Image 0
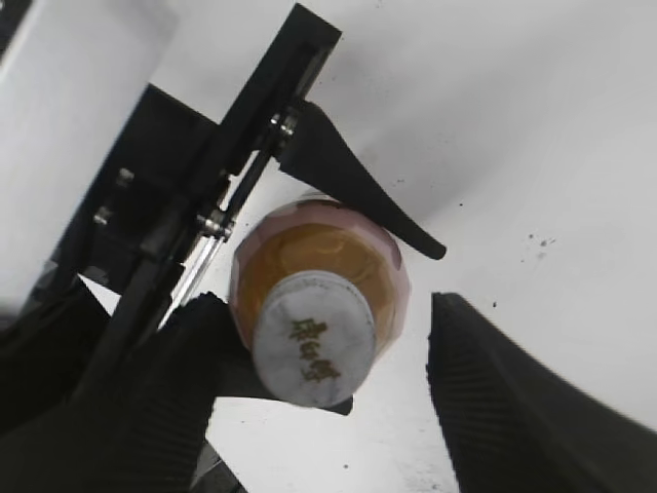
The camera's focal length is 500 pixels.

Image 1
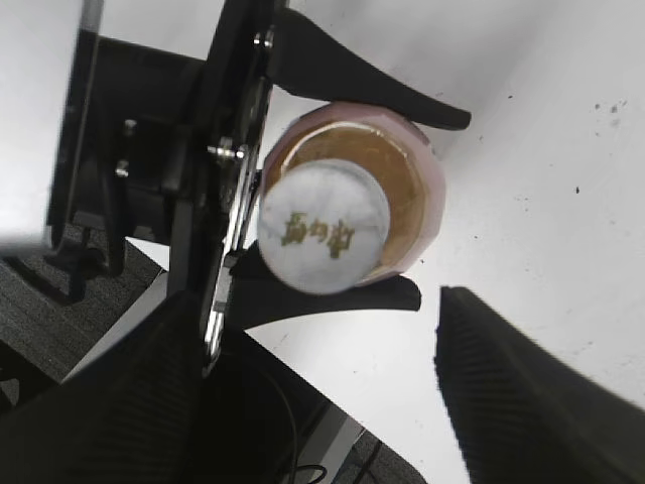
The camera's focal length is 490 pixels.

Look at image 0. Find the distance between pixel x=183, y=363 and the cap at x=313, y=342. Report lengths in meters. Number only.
0.027

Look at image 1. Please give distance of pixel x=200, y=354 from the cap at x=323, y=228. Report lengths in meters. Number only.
0.044

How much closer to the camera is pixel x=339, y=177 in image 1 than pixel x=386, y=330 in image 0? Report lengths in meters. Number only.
0.052

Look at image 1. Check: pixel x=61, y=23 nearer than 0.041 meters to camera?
no

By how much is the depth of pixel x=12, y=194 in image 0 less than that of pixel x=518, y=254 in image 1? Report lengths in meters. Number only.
0.228

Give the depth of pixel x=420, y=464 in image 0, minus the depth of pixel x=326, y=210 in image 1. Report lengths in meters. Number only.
0.238

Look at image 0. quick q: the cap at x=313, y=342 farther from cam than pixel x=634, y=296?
no

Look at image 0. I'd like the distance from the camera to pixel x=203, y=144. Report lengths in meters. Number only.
0.147

